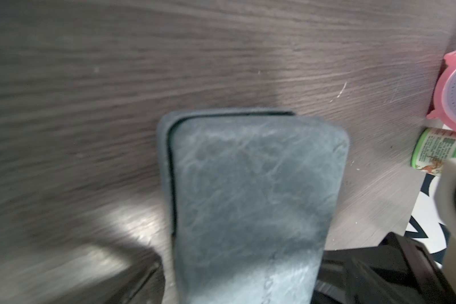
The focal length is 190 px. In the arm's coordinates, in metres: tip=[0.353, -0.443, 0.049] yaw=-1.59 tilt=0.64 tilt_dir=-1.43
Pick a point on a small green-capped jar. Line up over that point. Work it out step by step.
Small green-capped jar: at (443, 150)
Going straight down, the gripper lands at: (224, 242)
Gap right in the image ≈ 0.317 m
Gap up in the image ≈ 0.004 m
Image right, in the arm's axes = (cos(yaw), sin(yaw)) = (cos(-1.59), sin(-1.59)) = (-0.019, -1.000)
Image up, in the arm's axes = (-sin(yaw), cos(yaw)) = (1.000, -0.019)
Move = gap right · image right + gap up · image up = 0.317 · (-0.019, -1.000) + 0.004 · (1.000, -0.019) = (-0.002, -0.317) m
New position = tip + move = (0.353, -0.443) + (-0.002, -0.317) = (0.351, -0.760) m
Distance to move = √((-0.002)² + (-0.317)²) = 0.317 m
Lined up before the move (within 0.02 m)? 0.317 ≥ 0.02, so no
